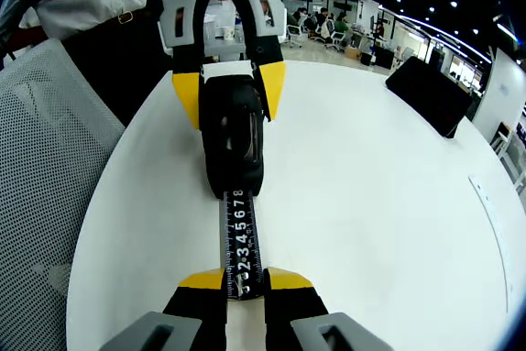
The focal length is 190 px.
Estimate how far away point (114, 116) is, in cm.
24.4
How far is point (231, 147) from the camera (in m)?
0.13
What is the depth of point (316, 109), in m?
0.26
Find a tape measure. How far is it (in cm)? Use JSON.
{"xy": [244, 269], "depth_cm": 11.3}
